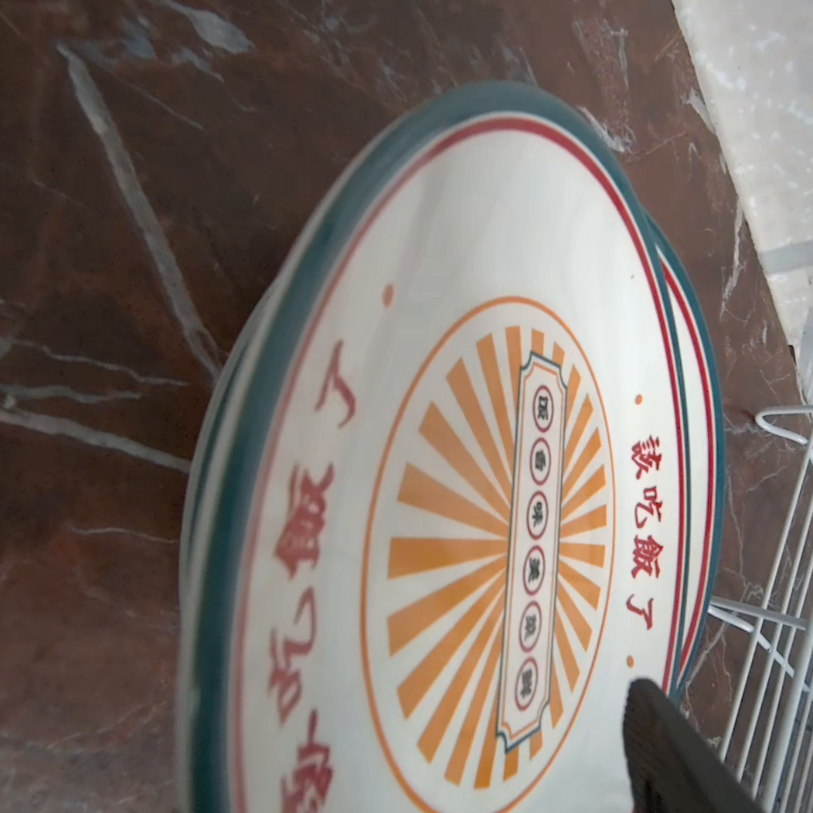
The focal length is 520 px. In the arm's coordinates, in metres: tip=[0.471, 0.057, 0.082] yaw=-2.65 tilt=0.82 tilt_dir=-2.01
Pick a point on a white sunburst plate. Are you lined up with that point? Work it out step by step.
White sunburst plate: at (438, 535)
Where the gripper would land if lowered straight down: (369, 638)
Error right in the image ≈ 0.021 m
Error up in the image ≈ 0.020 m
Image right, in the arm's axes = (cos(yaw), sin(yaw)) = (cos(-2.65), sin(-2.65)) = (-0.882, -0.472)
Image up, in the arm's axes = (-sin(yaw), cos(yaw)) = (0.472, -0.882)
Move = error right × image right + error up × image up = 0.021 × (-0.882, -0.472) + 0.020 × (0.472, -0.882) = (-0.009, -0.028) m
Goal = tip + move = (0.471, 0.057) + (-0.009, -0.028) = (0.462, 0.029) m
Distance to move = √((-0.009)² + (-0.028)²) = 0.029 m
Lined up (within 0.02 m)? 0.029 ≥ 0.02, so no
